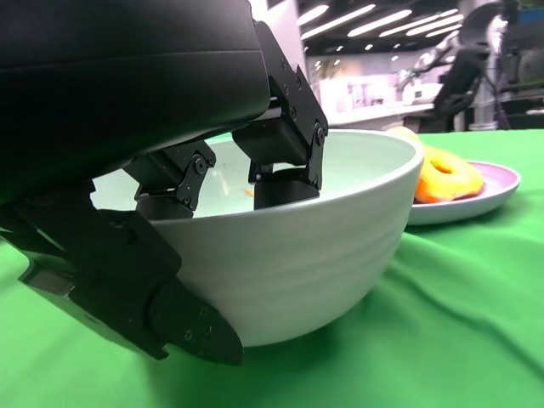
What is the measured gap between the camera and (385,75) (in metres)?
5.221

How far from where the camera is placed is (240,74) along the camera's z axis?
0.213ft

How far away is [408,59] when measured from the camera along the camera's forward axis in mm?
5057

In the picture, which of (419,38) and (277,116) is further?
(419,38)

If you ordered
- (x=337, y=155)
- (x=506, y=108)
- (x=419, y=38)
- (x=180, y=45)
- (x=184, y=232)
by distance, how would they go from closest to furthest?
(x=180, y=45), (x=184, y=232), (x=337, y=155), (x=506, y=108), (x=419, y=38)

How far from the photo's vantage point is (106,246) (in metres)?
0.065

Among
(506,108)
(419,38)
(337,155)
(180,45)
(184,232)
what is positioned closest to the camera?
(180,45)

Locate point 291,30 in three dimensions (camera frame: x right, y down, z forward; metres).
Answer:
(0.058, -0.720, 1.367)

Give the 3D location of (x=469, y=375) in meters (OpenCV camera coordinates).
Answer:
(0.085, 0.076, 0.146)

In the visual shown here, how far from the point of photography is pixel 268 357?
175 mm

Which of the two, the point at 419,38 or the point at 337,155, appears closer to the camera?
the point at 337,155

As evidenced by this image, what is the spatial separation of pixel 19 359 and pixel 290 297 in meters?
0.199

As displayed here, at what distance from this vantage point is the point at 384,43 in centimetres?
504.2

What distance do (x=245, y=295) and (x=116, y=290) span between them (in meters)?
0.042

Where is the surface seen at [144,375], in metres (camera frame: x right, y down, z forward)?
(-0.071, 0.091, 0.176)

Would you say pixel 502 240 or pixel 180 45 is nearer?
pixel 180 45

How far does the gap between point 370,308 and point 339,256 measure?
11.4 centimetres

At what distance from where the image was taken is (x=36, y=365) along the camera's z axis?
0.193 meters

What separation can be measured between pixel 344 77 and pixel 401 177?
573.6 cm

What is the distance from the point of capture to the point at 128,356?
0.192m

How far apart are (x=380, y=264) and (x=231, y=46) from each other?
0.094m

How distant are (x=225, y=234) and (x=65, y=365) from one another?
0.172m

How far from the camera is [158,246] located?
0.075 metres
